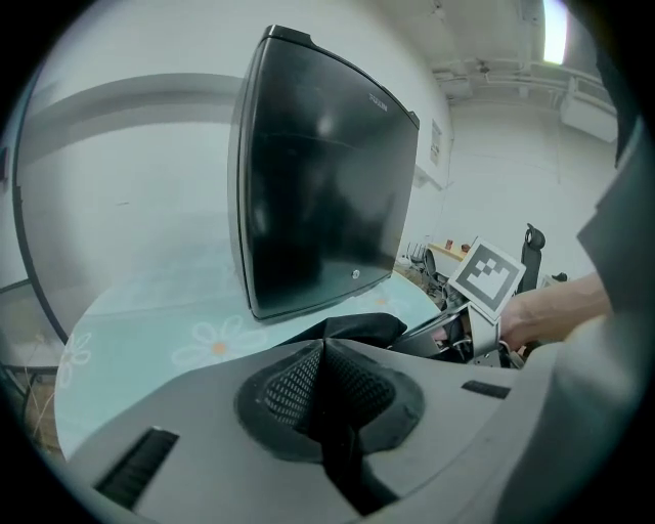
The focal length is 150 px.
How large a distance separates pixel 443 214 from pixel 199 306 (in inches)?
120.56

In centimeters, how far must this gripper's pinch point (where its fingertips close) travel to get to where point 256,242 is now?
15.3

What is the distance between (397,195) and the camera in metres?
0.329

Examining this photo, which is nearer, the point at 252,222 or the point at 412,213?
the point at 252,222

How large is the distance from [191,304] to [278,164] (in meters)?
0.342

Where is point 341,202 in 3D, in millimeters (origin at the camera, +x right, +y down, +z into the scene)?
(23, -98, 241)

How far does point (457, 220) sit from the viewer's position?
200.7 centimetres

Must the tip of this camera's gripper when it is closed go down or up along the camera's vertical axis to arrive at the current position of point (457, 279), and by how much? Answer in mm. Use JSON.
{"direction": "up", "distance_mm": 36}

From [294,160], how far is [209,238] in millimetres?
695

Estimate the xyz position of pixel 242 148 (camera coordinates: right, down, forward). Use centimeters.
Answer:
(-10.3, -13.9, 14.9)

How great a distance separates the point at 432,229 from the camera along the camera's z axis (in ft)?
7.618

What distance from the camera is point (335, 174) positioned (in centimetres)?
21.4

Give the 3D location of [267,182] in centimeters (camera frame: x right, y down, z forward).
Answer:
(-7.2, -9.8, 16.9)

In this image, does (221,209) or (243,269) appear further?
(221,209)

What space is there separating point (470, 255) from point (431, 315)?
0.275 m

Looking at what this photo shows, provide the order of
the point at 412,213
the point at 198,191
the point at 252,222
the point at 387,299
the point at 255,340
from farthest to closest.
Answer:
the point at 412,213 > the point at 198,191 > the point at 387,299 > the point at 255,340 > the point at 252,222

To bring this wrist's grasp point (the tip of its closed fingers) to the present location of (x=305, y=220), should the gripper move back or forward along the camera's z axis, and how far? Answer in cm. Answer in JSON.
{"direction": "forward", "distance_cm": 10.9}

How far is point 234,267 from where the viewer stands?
1.467ft

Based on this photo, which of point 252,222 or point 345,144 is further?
point 345,144

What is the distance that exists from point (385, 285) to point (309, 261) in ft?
0.970

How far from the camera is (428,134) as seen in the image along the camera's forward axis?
1257 mm

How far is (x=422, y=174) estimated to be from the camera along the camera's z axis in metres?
1.537

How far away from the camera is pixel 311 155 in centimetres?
18.3

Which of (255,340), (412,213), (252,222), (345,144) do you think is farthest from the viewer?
(412,213)

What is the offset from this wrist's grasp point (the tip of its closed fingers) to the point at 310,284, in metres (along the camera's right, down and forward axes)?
(-0.037, -0.015, 0.159)

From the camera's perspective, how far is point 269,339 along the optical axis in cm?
24.1

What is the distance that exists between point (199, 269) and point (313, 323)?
16.14 inches
